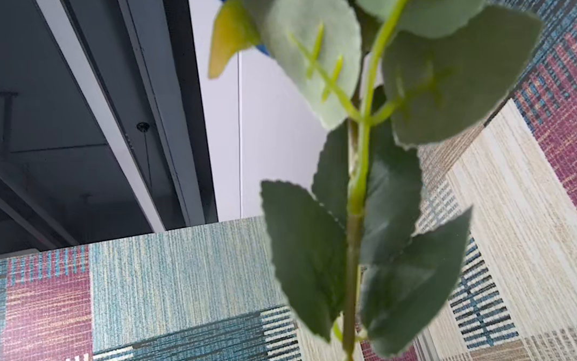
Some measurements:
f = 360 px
i need the depth for the surface at (263, 262)
I need it in cm. Reply in plain English.
=> The surface at (263, 262) appears at a camera distance of 86.9 centimetres.
i need the depth for the surface at (36, 330)
I need it in cm. Reply in plain English.
=> The surface at (36, 330) appears at a camera distance of 75.9 centimetres.
i need the depth for the surface at (64, 331)
I need it in cm. Reply in plain English.
=> The surface at (64, 331) appears at a camera distance of 76.3 centimetres.
i need the depth for the surface at (524, 319)
I need it in cm. Reply in plain English.
=> The surface at (524, 319) appears at a camera distance of 51.3 centimetres.
i need the depth for the surface at (505, 346)
I need it in cm. Reply in plain English.
=> The surface at (505, 346) appears at a camera distance of 55.8 centimetres.
i need the depth for the surface at (31, 263)
I need it in cm. Reply in plain English.
=> The surface at (31, 263) appears at a camera distance of 81.7 centimetres.
Compute the depth of the surface at (51, 287) in camera coordinates. I need it in cm. Reply in plain English.
=> The distance from the camera to the surface at (51, 287) comes out to 79.9 centimetres.
